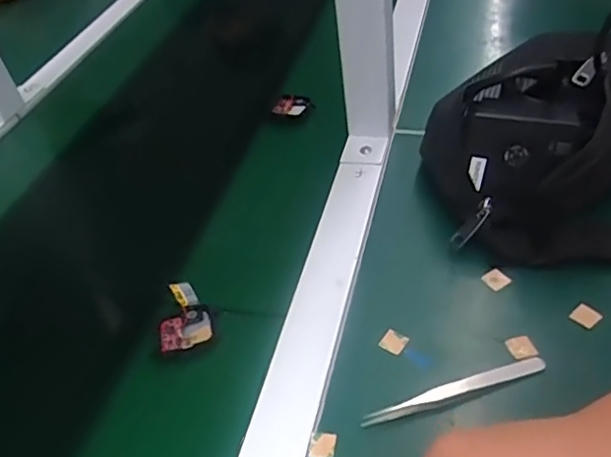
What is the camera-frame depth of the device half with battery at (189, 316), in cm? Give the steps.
Edges: (185, 281), (185, 351)
Physical size across the line of sight ≈ 5.1 cm
Size in pixels = 351 - 281 = 70 px
Focal length ≈ 580 px
Depth = focal length · physical size / size in pixels = 580 · 5.1 / 70 = 42.3 cm
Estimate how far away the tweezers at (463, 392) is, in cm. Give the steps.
Edges: (360, 423), (544, 360)
Physical size across the line of sight ≈ 11.7 cm
Size in pixels = √((544 - 360)² + (423 - 360)²) = 194 px
Depth = focal length · physical size / size in pixels = 580 · 11.7 / 194 = 35.0 cm
